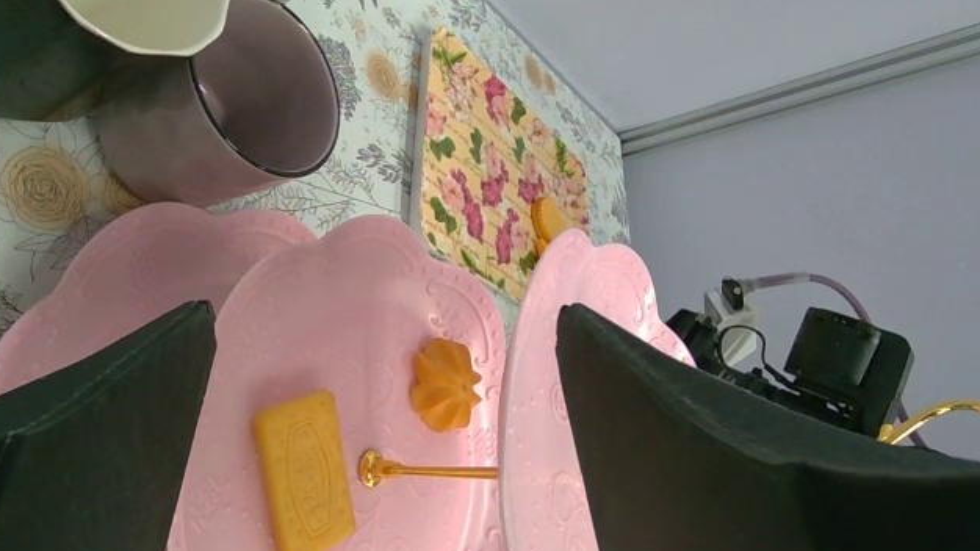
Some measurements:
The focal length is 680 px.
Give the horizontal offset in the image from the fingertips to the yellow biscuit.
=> 0.031 m left
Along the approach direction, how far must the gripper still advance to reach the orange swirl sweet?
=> 0.060 m
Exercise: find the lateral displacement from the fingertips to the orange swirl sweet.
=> 0.025 m right
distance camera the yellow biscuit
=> 0.237 m
